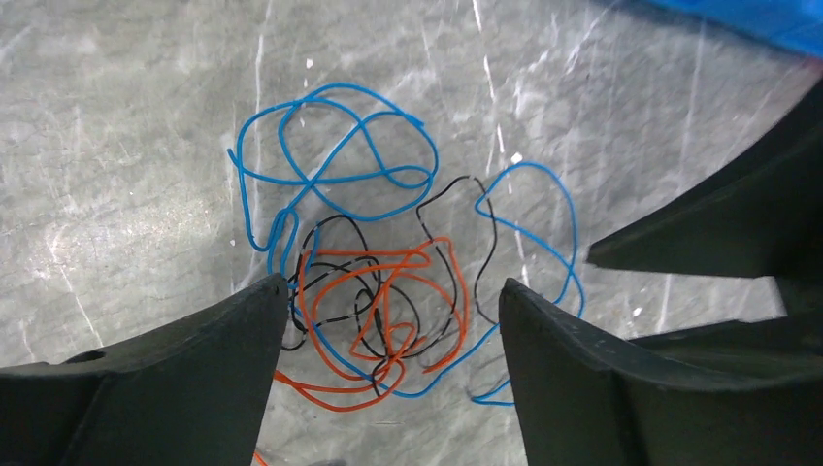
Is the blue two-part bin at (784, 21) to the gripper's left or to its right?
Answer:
right
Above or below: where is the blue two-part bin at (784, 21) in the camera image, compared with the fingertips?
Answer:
above
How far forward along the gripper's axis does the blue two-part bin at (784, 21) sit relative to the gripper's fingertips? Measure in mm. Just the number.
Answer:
201
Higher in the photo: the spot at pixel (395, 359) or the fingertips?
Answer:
the fingertips
